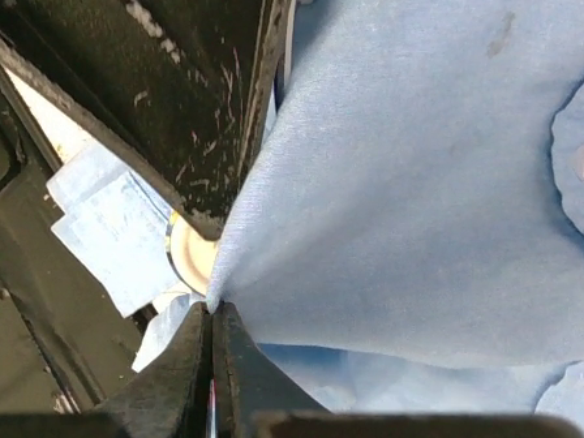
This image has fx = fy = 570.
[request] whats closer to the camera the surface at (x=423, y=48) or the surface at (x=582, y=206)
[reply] The surface at (x=423, y=48)
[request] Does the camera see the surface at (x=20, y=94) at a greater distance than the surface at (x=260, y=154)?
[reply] Yes
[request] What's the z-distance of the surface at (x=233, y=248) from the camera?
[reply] 5.2 inches
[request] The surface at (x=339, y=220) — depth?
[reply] 6.4 inches
